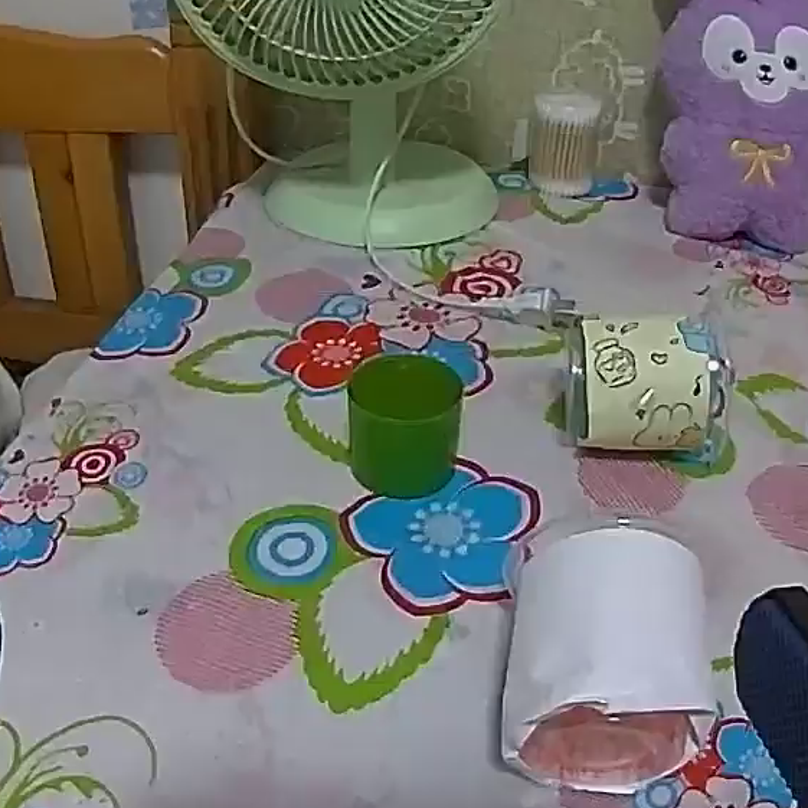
<question>Facing the camera, which way do I nudge the small solid green cup @ 405,424 so it gets nearer the plain white paper-wrapped cup @ 607,647, my left or right?</question>
<answer>left</answer>
<question>From which side should air be blown at the plain white paper-wrapped cup @ 607,647 to move it away from the photo's middle, left or right?</question>
<answer>left</answer>
<question>Suppose a radar at the camera lens pinged once. Would the echo off the cream cup @ 643,383 arrive after the echo off the plain white paper-wrapped cup @ 607,647?</question>
<answer>yes</answer>
<question>After turning this image a quarter turn counterclockwise, is the small solid green cup @ 405,424 below or above the cream cup @ 643,383?</question>
<answer>below</answer>
<question>If one arm comes in from the left edge of the photo and another from the right, which arm is nearer to the cream cup @ 643,383, right or left?</question>
<answer>right</answer>
